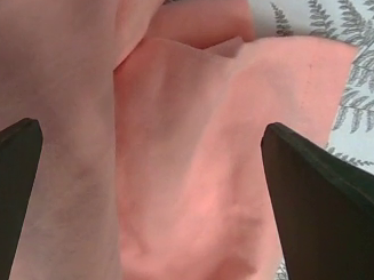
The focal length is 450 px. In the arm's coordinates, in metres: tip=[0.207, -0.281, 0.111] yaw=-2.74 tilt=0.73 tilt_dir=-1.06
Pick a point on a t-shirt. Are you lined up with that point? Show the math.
T-shirt: pixel (73, 24)
Going straight down, the gripper lands at: (156, 107)
Gap right in the picture ≈ -0.030 m
Gap up in the picture ≈ 0.035 m
Picture right, in the arm's axes = (cos(yaw), sin(yaw)) = (cos(-2.74), sin(-2.74)) = (-0.920, -0.391)
Picture up, in the arm's axes = (-sin(yaw), cos(yaw)) = (0.391, -0.920)
Move = gap right * picture right + gap up * picture up = -0.030 * (-0.920, -0.391) + 0.035 * (0.391, -0.920) = (0.041, -0.020) m
Target = tip + move = (0.207, -0.281) + (0.041, -0.020) = (0.248, -0.301) m
Length of the move = sqrt(0.041^2 + (-0.020)^2) = 0.046 m
Lined up (within 0.02 m)? 0.046 >= 0.02, so no
